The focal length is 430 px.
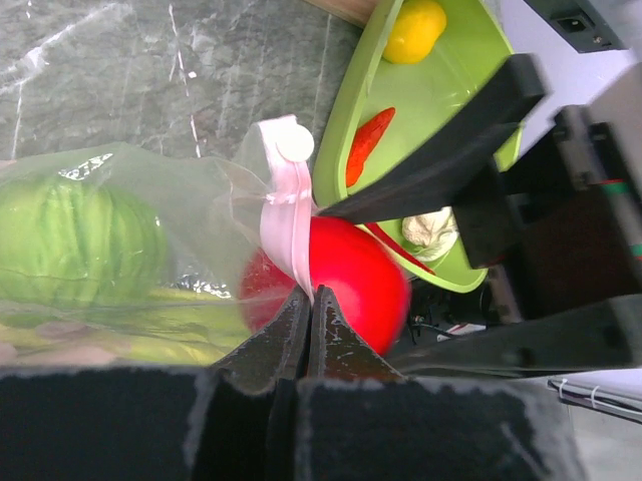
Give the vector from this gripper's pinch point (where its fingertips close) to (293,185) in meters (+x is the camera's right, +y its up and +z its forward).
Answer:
(-0.009, 0.040, 0.020)

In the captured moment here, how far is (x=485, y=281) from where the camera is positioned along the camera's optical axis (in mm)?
560

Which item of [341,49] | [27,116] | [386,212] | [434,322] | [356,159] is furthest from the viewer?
[434,322]

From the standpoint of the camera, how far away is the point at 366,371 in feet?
0.25

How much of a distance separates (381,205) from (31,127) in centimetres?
27.8

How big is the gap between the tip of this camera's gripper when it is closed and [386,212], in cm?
8.9

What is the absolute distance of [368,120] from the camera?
51.7cm

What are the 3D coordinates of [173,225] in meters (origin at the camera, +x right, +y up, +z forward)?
(-0.128, 0.013, 0.379)

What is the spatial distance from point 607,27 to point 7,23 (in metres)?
0.46

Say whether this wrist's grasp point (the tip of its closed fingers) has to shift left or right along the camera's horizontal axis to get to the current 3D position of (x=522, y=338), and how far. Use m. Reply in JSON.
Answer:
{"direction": "right", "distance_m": 0.075}

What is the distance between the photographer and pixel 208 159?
0.41 metres

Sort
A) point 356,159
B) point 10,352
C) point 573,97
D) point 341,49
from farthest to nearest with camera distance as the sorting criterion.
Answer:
point 573,97, point 341,49, point 356,159, point 10,352

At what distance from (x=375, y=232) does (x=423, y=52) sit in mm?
234

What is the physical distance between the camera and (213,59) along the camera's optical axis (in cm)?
41.5

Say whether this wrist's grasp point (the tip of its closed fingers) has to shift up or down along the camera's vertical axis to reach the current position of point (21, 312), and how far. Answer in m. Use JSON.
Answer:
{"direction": "down", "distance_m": 0.033}

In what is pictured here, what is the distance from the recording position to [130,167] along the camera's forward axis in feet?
1.20

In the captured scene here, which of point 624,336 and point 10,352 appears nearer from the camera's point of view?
point 624,336

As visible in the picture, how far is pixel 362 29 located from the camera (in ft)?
1.75

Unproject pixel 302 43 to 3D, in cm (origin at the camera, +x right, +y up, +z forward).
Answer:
(-2.0, 21.7, 47.8)

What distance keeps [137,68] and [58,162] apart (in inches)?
4.14

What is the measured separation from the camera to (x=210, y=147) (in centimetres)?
41.0

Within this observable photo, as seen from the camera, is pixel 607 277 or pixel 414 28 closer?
pixel 607 277

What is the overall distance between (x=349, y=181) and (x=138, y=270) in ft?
0.75

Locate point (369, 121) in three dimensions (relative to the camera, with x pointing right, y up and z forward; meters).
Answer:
(0.057, 0.138, 0.504)

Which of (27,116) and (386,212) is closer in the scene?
(386,212)

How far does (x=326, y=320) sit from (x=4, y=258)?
0.29 m

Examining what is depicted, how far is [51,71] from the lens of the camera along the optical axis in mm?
335
